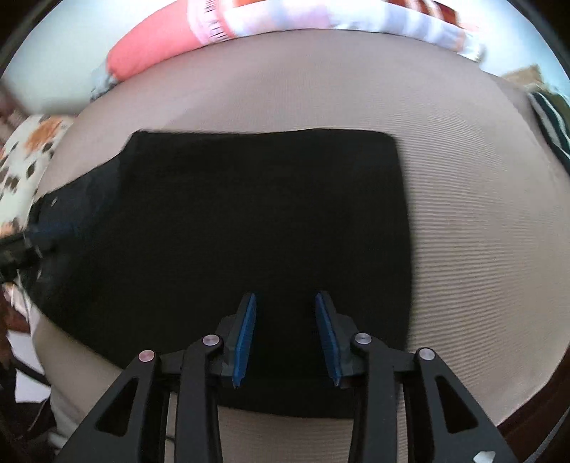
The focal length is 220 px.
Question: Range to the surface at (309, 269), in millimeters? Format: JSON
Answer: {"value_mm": 130}

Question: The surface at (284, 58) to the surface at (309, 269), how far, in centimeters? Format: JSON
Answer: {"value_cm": 30.6}

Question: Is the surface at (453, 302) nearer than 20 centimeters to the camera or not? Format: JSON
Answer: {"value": true}

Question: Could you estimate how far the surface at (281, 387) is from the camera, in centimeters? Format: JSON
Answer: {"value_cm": 10.8}

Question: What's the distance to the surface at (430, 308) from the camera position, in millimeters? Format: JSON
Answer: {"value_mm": 118}

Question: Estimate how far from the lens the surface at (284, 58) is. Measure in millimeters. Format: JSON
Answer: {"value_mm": 240}

